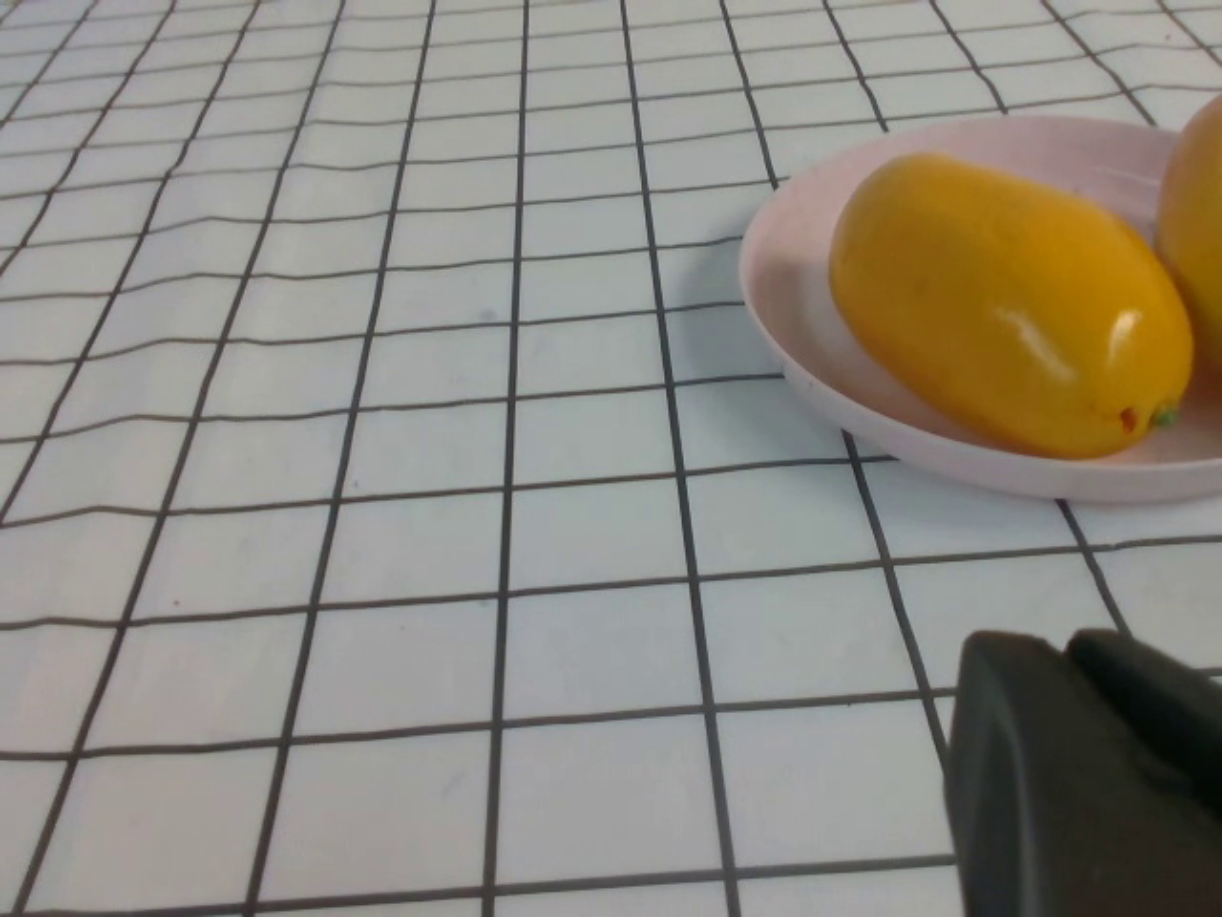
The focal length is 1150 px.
Before I pick it up, is the yellower fruit at (x=1012, y=300) wider than 0.15 m? (yes/no) No
How long would a straight line from the pink plate at (x=1104, y=161) to the yellower fruit at (x=1012, y=300) be? Reply in plain English. Estimated: 0.151 m.
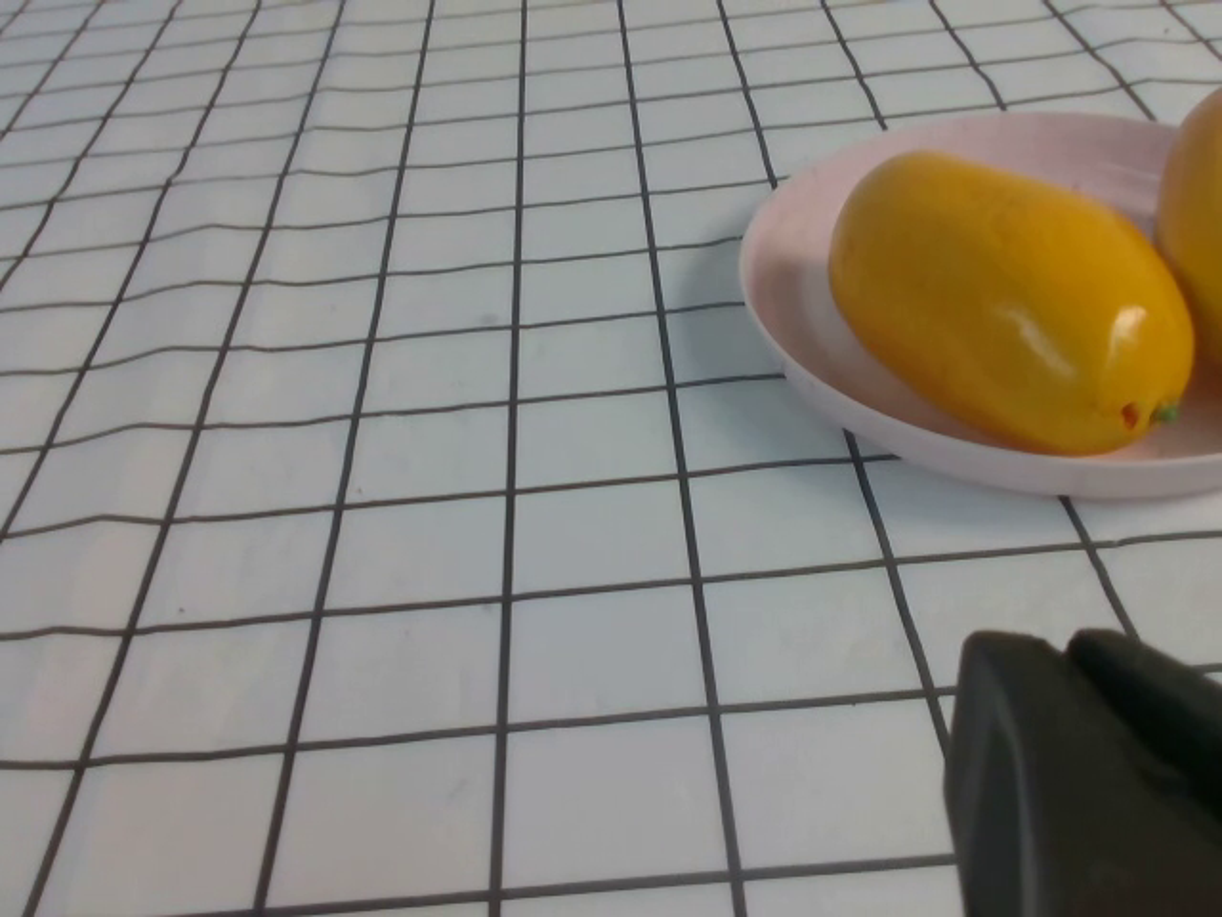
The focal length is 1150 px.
How long would a straight line from the mango at (x=1190, y=191) to the pink plate at (x=1110, y=157) be? Reply in plain English. Estimated: 0.101 m.
